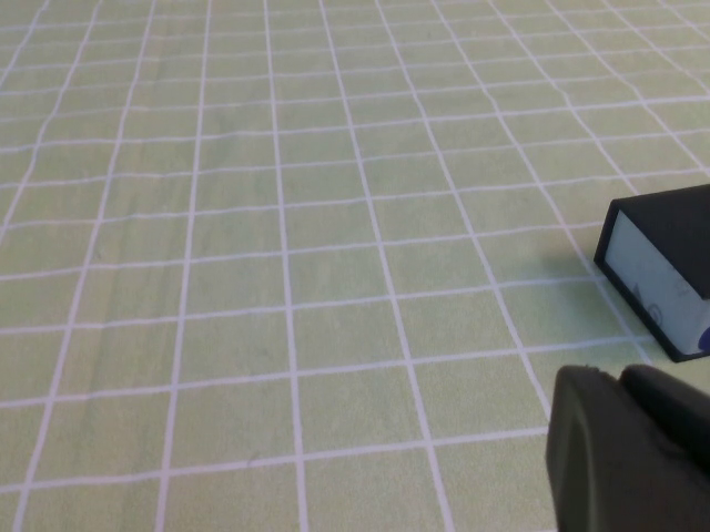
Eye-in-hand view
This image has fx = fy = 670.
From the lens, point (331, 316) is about 0.312 meters away.
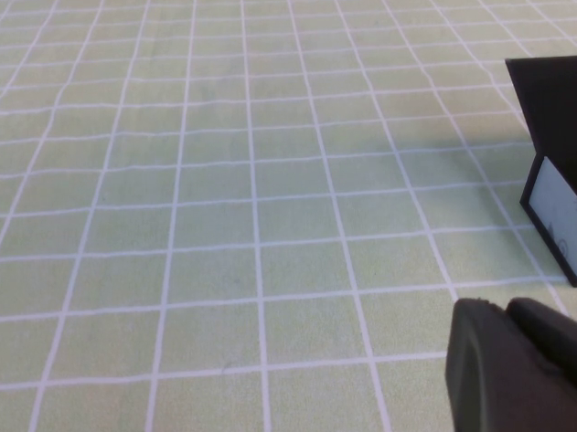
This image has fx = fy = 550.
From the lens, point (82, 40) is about 0.529 meters away.
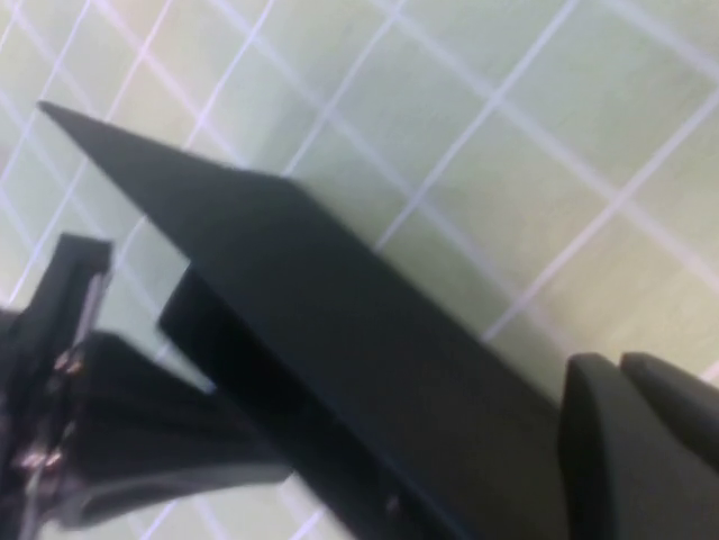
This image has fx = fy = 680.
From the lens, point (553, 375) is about 0.215 meters away.
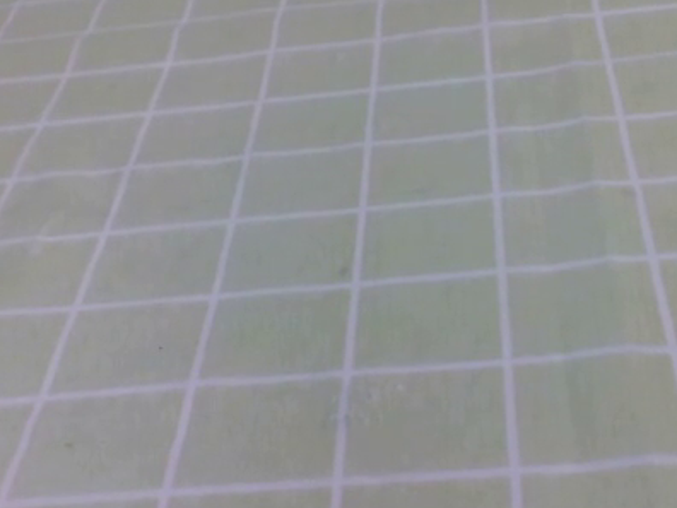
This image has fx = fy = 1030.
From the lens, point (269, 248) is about 0.395 meters away.
